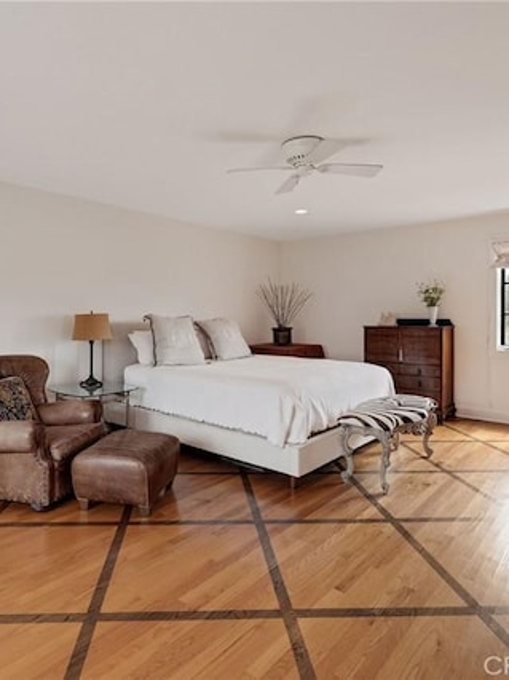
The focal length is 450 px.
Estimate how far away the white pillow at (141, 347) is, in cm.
462.1
